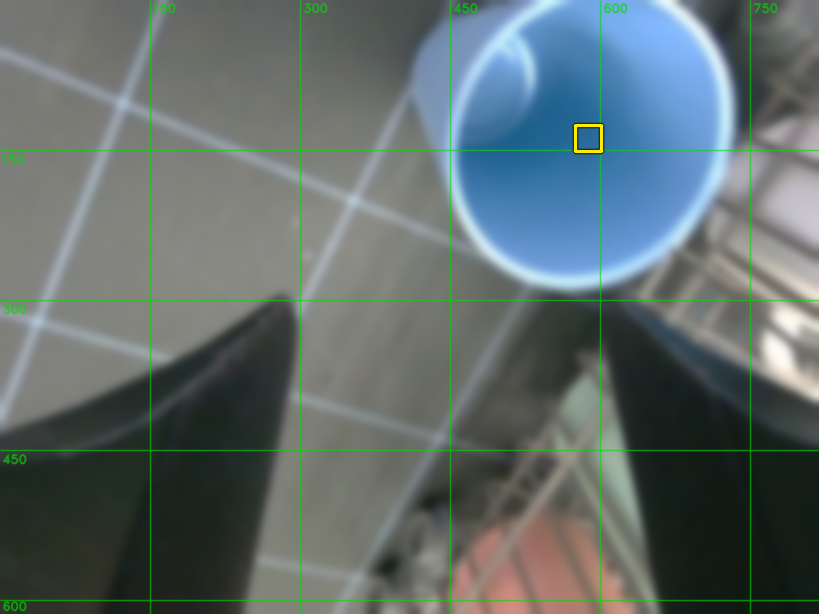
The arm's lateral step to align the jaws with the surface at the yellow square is 0.05 metres to the right.
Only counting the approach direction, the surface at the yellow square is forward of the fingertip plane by 0.11 metres.
